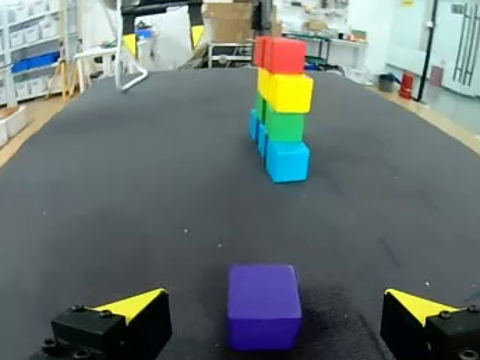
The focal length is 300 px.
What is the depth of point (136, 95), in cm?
47.9
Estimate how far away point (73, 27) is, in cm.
290.0
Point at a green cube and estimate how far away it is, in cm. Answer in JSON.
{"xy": [285, 127], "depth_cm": 25.3}
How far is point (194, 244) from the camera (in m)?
0.182
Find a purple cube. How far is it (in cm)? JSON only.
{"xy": [264, 292], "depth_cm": 11.9}
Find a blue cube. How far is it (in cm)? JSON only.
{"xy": [288, 158], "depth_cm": 25.0}
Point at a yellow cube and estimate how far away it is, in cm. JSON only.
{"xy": [292, 90], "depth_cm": 23.2}
